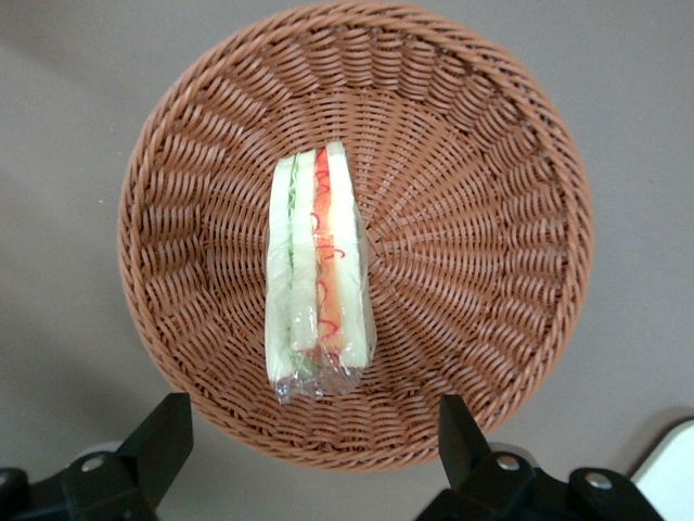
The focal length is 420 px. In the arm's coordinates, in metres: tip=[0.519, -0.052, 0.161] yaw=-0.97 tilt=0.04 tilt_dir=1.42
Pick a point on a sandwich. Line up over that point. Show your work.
Sandwich: at (317, 282)
Where the gripper would land: (326, 365)
Error right in the image ≈ -0.006 m
Error up in the image ≈ 0.037 m
Image right, in the arm's axes = (cos(yaw), sin(yaw)) = (cos(-0.97), sin(-0.97)) = (0.565, -0.825)
Image up, in the arm's axes = (-sin(yaw), cos(yaw)) = (0.825, 0.565)
Move = error right × image right + error up × image up = -0.006 × (0.565, -0.825) + 0.037 × (0.825, 0.565) = (0.027, 0.026) m
Target = tip + move = (0.519, -0.052) + (0.027, 0.026) = (0.546, -0.026) m
Length of the move = √(0.027² + 0.026²) = 0.037 m
Lined up already (within 0.02 m)? 0.037 ≥ 0.02, so no
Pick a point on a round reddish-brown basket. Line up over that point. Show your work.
Round reddish-brown basket: at (488, 163)
Where the gripper would land: (326, 365)
Error right in the image ≈ 0.105 m
Error up in the image ≈ 0.104 m
Image right, in the arm's axes = (cos(yaw), sin(yaw)) = (cos(-0.97), sin(-0.97)) = (0.565, -0.825)
Image up, in the arm's axes = (-sin(yaw), cos(yaw)) = (0.825, 0.565)
Move = error right × image right + error up × image up = 0.105 × (0.565, -0.825) + 0.104 × (0.825, 0.565) = (0.145, -0.028) m
Target = tip + move = (0.519, -0.052) + (0.145, -0.028) = (0.664, -0.080) m
Length of the move = √(0.145² + (-0.028)²) = 0.148 m
Lined up already (within 0.02 m)? 0.148 ≥ 0.02, so no
